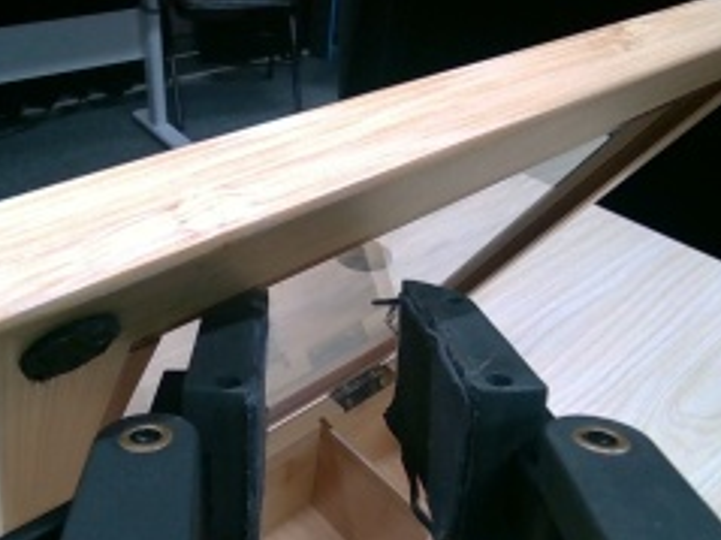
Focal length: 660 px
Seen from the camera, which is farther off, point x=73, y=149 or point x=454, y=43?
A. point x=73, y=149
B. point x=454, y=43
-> A.
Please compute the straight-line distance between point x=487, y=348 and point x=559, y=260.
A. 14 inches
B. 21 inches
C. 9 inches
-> B.
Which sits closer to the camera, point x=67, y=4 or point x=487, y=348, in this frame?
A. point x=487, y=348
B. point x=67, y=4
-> A.
